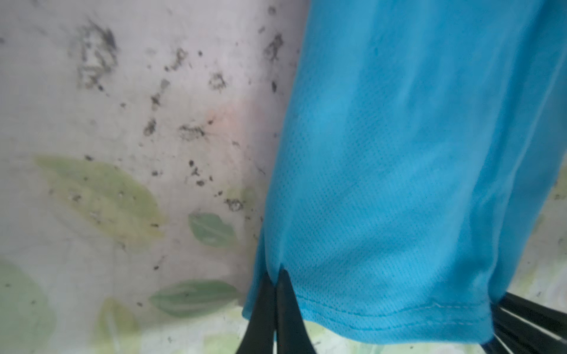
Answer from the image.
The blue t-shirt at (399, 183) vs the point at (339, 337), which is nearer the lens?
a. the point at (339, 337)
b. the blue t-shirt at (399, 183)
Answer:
b
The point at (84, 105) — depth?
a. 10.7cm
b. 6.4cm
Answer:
b
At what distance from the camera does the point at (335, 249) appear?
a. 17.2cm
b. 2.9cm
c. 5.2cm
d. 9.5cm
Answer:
d
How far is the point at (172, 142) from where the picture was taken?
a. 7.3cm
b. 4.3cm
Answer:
a
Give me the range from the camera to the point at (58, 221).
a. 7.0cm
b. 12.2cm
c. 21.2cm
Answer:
a
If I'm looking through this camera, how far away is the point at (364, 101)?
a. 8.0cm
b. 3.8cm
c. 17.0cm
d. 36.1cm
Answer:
a
